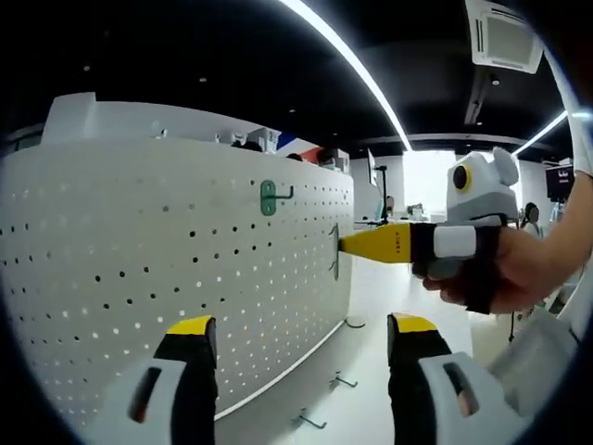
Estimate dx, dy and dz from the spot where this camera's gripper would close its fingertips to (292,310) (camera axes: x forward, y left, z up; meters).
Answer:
(0.171, 0.009, -0.084)

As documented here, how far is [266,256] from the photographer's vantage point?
9.70 inches

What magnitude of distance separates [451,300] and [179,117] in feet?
10.01

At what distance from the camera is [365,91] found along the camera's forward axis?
2.47m

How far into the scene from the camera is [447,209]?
0.534ft

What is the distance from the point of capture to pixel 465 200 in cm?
13.1

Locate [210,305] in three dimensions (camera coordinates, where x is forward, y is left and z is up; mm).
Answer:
(184, 96, -85)

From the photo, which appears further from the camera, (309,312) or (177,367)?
(309,312)

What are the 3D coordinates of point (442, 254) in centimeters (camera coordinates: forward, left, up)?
(10.2, -9.3, -1.8)

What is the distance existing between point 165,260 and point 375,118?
4.27 metres

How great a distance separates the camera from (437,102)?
2408 mm

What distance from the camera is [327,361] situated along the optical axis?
0.33 m

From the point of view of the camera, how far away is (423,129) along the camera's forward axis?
11.778ft

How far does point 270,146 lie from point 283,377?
120.78 inches

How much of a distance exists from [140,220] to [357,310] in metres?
0.56

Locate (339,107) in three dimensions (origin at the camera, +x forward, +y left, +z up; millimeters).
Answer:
(2967, -706, 2114)

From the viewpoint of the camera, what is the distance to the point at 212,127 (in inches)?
96.77

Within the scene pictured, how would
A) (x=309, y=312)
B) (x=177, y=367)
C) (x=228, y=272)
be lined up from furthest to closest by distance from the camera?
(x=309, y=312)
(x=228, y=272)
(x=177, y=367)

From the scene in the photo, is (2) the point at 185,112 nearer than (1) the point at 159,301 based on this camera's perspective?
No

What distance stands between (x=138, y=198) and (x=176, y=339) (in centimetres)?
12.5

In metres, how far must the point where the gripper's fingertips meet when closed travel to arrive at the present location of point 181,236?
0.12

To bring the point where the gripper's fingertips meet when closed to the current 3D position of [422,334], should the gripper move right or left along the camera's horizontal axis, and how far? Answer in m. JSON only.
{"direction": "right", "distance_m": 0.065}

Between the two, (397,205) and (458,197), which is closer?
(458,197)

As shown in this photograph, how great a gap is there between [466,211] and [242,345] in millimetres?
299

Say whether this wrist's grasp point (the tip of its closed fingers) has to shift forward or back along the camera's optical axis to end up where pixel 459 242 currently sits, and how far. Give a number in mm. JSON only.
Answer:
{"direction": "back", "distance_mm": 30}

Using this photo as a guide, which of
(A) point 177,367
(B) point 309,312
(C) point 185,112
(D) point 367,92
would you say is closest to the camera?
(A) point 177,367

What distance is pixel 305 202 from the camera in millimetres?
305
